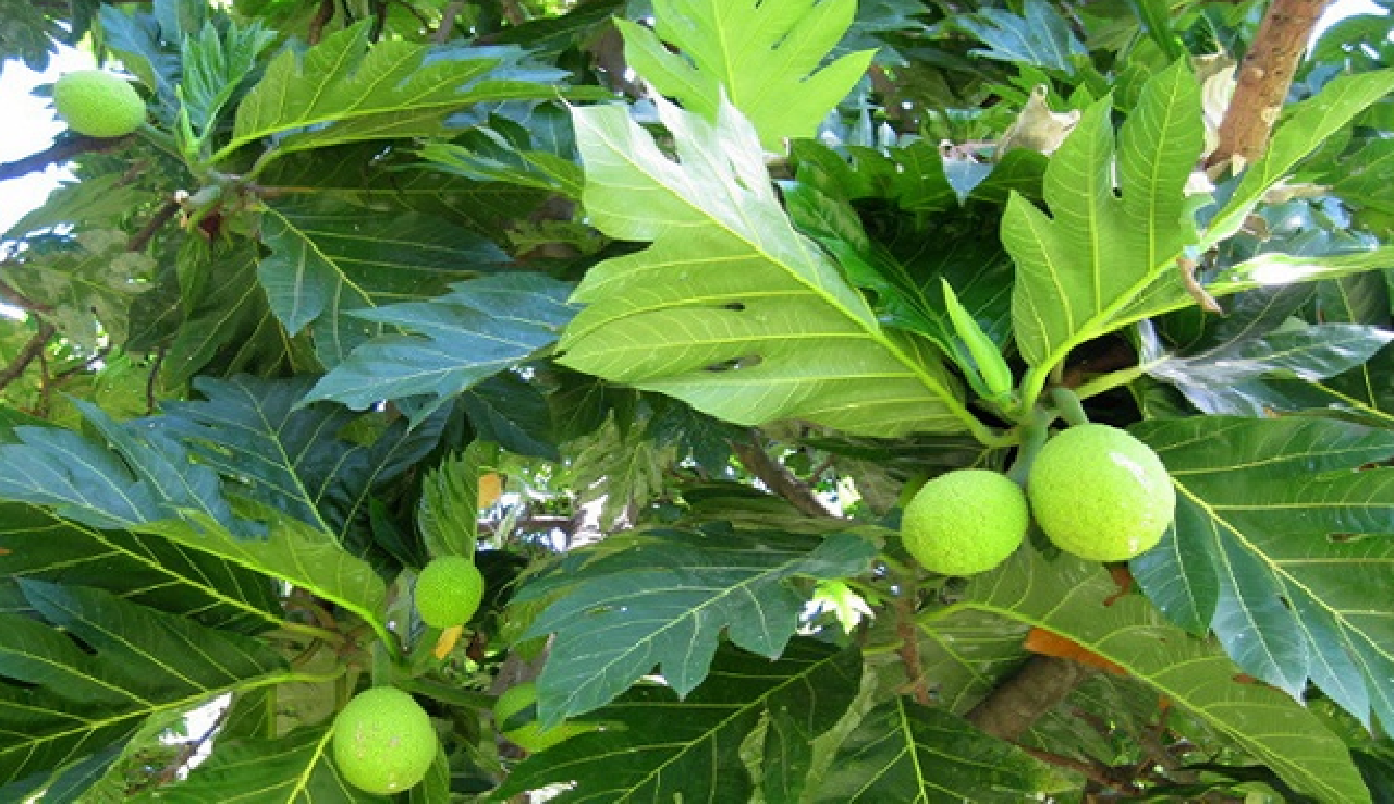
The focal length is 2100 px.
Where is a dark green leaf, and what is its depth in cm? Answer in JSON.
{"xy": [674, 606], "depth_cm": 166.1}
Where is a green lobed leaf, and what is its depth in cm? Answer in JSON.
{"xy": [735, 293], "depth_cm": 159.3}
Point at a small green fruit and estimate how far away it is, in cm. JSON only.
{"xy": [1101, 493], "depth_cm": 152.3}
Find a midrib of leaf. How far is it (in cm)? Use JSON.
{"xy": [804, 282], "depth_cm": 157.4}
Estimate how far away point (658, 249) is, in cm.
153.9
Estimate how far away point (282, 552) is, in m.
1.834
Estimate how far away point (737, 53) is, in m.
1.770
